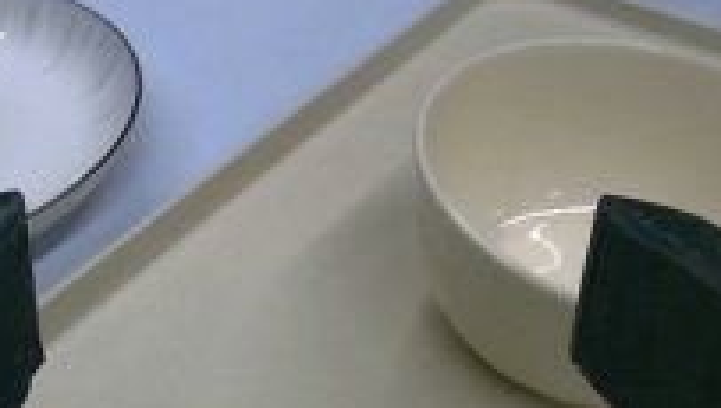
Say how far the spot at 239,69 is from the spot at 484,342. Report lengths in centimetres. Answer: 19.2 cm
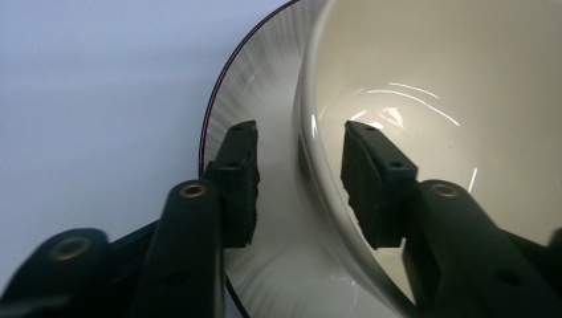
Say how far the spot at 248,45 is from the spot at 467,139. Report lengths in centimetres. Answer: 11.8 cm
